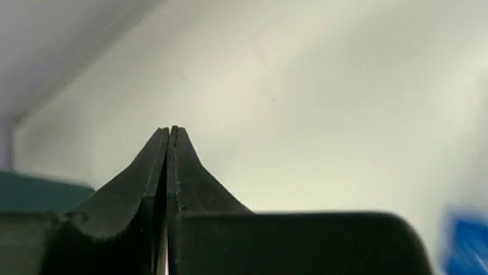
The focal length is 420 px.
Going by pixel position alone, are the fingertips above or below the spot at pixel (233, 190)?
above
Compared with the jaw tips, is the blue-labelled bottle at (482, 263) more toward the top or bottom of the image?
bottom
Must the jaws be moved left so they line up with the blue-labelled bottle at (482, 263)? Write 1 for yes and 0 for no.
0
